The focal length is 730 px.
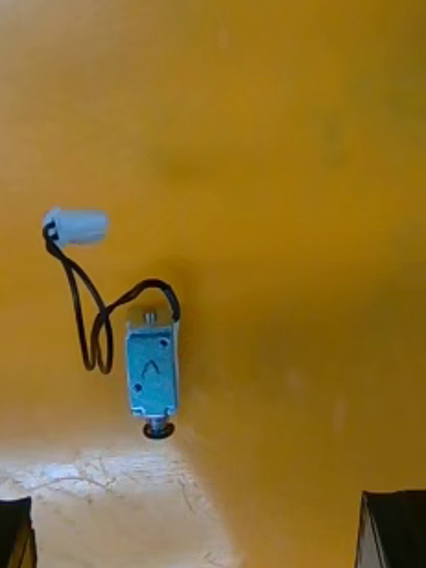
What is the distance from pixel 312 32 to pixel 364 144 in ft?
0.08

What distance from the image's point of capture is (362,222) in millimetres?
154

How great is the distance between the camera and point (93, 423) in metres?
0.17

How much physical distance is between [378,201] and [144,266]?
52 mm

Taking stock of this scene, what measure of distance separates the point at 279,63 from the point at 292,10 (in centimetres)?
1.1

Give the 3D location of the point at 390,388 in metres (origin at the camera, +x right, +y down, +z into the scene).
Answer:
(0.040, 0.023, 0.169)

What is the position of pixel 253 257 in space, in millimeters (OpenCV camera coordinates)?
(9, -6, 157)

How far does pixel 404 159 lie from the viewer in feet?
0.49

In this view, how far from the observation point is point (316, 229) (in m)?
0.15

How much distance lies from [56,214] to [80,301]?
0.02 metres

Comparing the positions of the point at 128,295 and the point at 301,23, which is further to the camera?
the point at 128,295

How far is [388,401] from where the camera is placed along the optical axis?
0.560 feet

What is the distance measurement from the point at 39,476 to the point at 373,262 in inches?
3.69

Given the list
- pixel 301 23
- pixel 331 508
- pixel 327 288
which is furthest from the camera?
pixel 331 508

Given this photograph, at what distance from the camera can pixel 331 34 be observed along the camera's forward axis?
13.9 cm

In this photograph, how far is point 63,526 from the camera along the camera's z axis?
0.19m

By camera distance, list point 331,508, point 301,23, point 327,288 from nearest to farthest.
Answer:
1. point 301,23
2. point 327,288
3. point 331,508

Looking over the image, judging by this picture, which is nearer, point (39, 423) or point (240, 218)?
point (240, 218)

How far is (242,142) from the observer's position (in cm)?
14.8

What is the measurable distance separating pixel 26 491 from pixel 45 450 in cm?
1.3

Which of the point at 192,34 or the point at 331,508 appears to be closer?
the point at 192,34

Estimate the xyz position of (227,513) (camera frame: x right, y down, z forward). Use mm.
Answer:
(4, 54, 184)

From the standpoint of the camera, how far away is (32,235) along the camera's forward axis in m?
0.16
